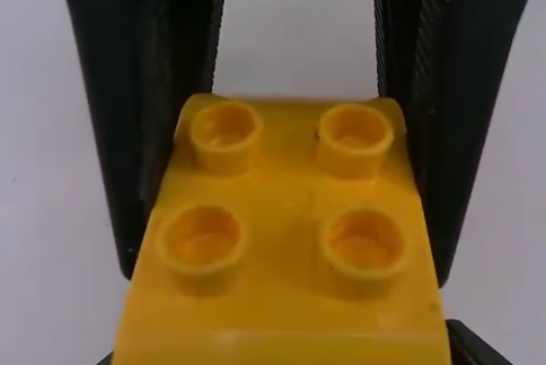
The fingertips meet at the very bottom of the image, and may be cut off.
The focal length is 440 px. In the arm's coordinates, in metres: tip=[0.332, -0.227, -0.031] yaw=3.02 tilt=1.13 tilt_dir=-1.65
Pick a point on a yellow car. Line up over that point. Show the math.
Yellow car: pixel (287, 289)
Where the gripper would land: (298, 350)
Offset right in the picture ~ 0.003 m
Offset up in the picture ~ -0.012 m (measured in the arm's xy plane; from this camera angle, the point appears above the landing spot)
Picture right, in the arm's axes = (cos(yaw), sin(yaw)) = (cos(3.02), sin(3.02)) = (-0.993, 0.121)
Picture up, in the arm's axes = (-sin(yaw), cos(yaw)) = (-0.121, -0.993)
Move = offset right * picture right + offset up * picture up = 0.003 * (-0.993, 0.121) + (-0.012) * (-0.121, -0.993) = (-0.002, 0.012) m
New position = tip + move = (0.332, -0.227) + (-0.002, 0.012) = (0.330, -0.215) m
Length of the move = sqrt((-0.002)**2 + 0.012**2) = 0.012 m
Lined up before moving (within 0.02 m)? 0.012 < 0.02, so yes
